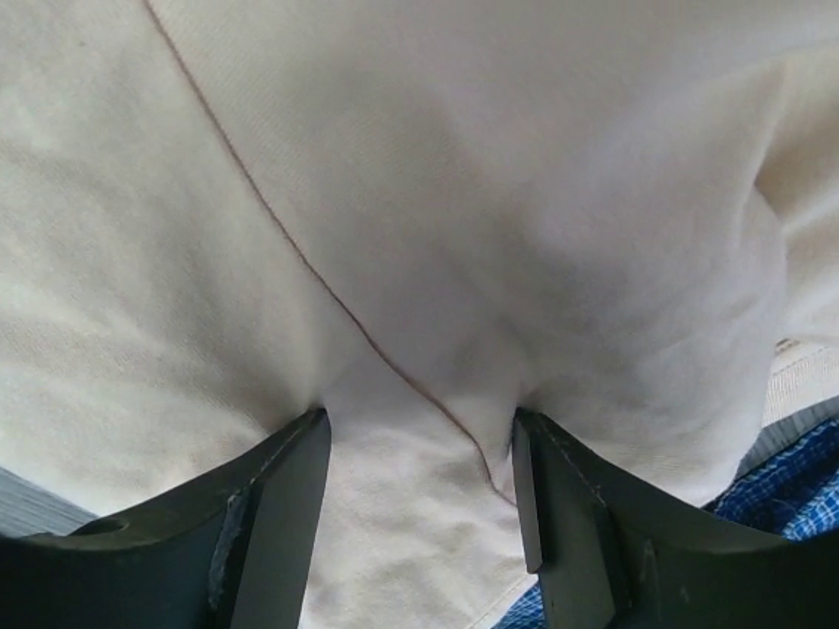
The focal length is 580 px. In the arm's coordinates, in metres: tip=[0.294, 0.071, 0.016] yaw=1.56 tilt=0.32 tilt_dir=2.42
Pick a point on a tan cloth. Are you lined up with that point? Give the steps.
Tan cloth: pixel (415, 218)
Going straight down, the gripper lands at: (417, 424)
Gap right in the picture: about -0.001 m
Gap up in the picture: about 0.056 m
Picture right, in the arm's axes = (cos(yaw), sin(yaw)) = (cos(1.56), sin(1.56)) = (0.011, 1.000)
Picture up, in the arm's axes = (-sin(yaw), cos(yaw)) = (-1.000, 0.011)
Move = gap right * picture right + gap up * picture up = -0.001 * (0.011, 1.000) + 0.056 * (-1.000, 0.011) = (-0.056, 0.000) m
Target = tip + move = (0.294, 0.071) + (-0.056, 0.000) = (0.238, 0.071) m
Length of the move = sqrt((-0.056)^2 + 0.000^2) = 0.056 m
Lined up (within 0.02 m)? 0.056 >= 0.02, so no
